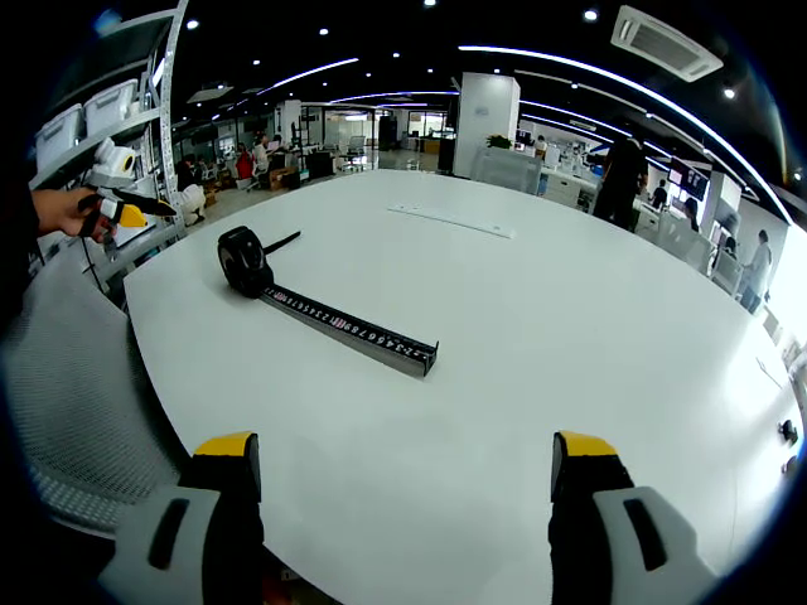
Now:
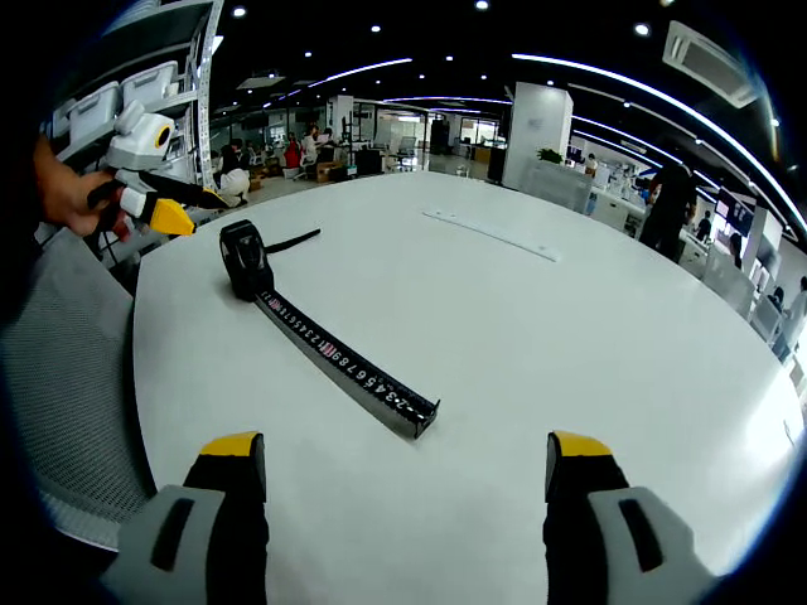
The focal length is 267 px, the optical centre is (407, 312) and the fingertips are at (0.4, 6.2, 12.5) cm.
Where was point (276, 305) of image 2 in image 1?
[282, 297]
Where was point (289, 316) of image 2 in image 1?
[296, 304]
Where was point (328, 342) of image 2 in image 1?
[337, 317]
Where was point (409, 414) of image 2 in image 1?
[417, 358]
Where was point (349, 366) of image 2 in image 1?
[360, 331]
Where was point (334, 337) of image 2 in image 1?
[342, 312]
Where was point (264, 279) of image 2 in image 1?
[264, 277]
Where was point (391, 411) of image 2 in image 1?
[402, 357]
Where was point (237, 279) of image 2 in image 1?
[239, 280]
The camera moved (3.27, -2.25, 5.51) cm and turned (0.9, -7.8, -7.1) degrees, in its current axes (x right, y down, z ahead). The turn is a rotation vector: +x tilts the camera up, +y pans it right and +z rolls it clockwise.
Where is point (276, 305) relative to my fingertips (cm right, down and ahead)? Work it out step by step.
Match in image 1: (282, 297)
Lens distortion: small
Corrected for the turn = (282, 297) rotated by (-0.9, 7.8, 7.1) degrees = (326, 289)
Shift in x = 326 − 276 = 50 px
Pixels from centre = 326 − 407 = -81 px
Depth = (focal length × move right − pixels from centre × move ahead) / shift = (267 × 3.27 − (-81) × 5.51) / 50 = (873.09 − (-446.31)) / 50 = 1319.4 / 50 = 26.4 cm
Right of the camera ≈ -14.0 cm
Down from the camera ≈ -0.7 cm
From the fingertips = (right, down, depth) − fingertips = (-14.0, -0.7, 26.4) − (0.4, 6.2, 12.5) = (-14.4, -6.9, 13.9) cm
Between the fingers? no
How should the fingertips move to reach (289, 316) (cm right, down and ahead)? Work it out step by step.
Match in image 1: (296, 304)
Lens distortion: small
Corrected for the turn = (296, 304) rotated by (-0.9, 7.8, 7.1) degrees = (338, 298)
Shift in x = 338 − 289 = 49 px
Pixels from centre = 338 − 407 = -69 px
Depth = (focal length × move right − pixels from centre × move ahead) / shift = (267 × 3.27 − (-69) × 5.51) / 49 = (873.09 − (-380.19)) / 49 = 1253.28 / 49 = 25.6 cm
Right of the camera ≈ -12.0 cm
Down from the camera ≈ 0.5 cm
From the fingertips = (right, down, depth) − fingertips = (-12.0, 0.5, 25.6) − (0.4, 6.2, 12.5) = (-12.4, -5.7, 13.1) cm
Between the fingers? no
